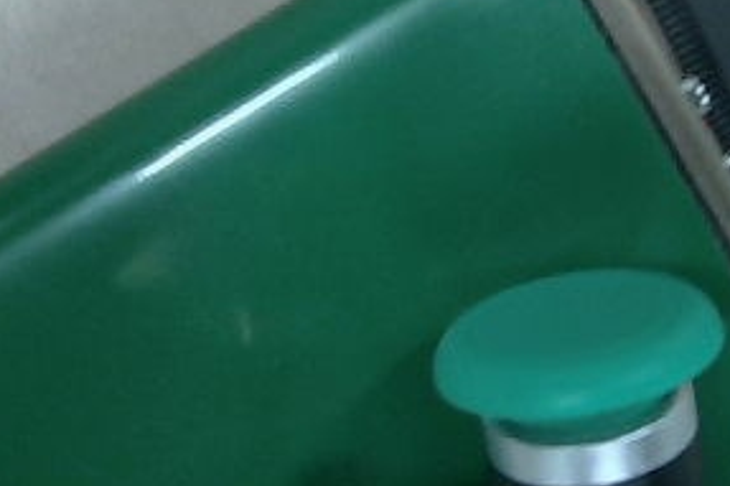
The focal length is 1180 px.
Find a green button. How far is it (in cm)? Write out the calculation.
Pixel: (568, 357)
Endpoints: (436, 356), (716, 356)
Span in the image = 716 - 436 = 280 px
True span ≈ 4.1 cm
Distance from the camera = focal length · true span / span in the image = 1180 · 4.1 / 280 = 17.3 cm
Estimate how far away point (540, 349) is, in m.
0.170
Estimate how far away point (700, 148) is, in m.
0.184
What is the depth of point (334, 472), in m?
0.183
